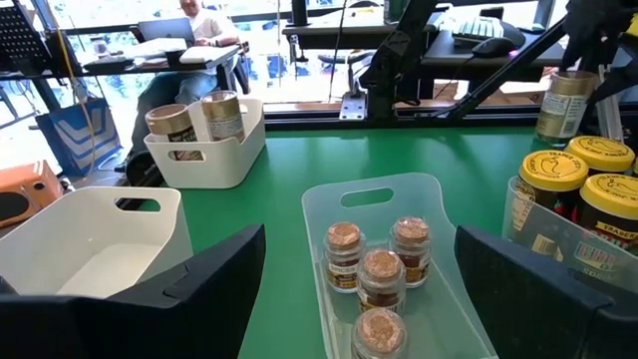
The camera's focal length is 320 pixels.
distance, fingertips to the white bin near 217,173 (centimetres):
39.7
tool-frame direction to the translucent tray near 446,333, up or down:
down
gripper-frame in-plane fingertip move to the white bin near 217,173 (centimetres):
left by 16.4; down by 9.2
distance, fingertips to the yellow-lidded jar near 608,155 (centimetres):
30.5
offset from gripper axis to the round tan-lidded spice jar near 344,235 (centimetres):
right by 0.9; down by 8.6
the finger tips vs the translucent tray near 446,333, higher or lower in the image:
higher
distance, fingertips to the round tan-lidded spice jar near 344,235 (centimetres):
17.9
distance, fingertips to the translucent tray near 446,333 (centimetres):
22.0
